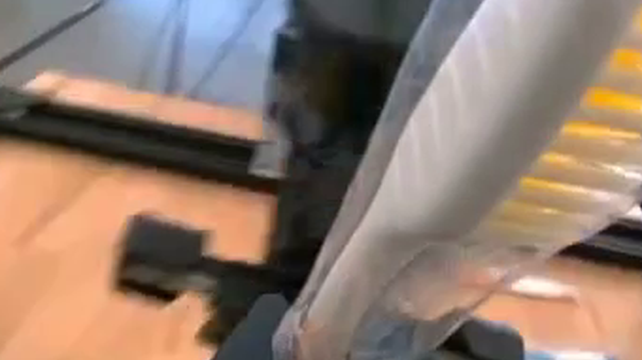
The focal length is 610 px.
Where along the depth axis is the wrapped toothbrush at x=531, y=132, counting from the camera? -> about 0.06 meters
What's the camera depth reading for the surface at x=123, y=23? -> about 3.34 meters
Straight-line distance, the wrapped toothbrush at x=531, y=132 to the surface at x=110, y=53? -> about 3.13 meters
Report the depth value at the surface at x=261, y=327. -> about 0.09 meters
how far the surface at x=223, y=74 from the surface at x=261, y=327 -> about 3.00 meters
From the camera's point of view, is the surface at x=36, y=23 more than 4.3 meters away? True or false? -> false
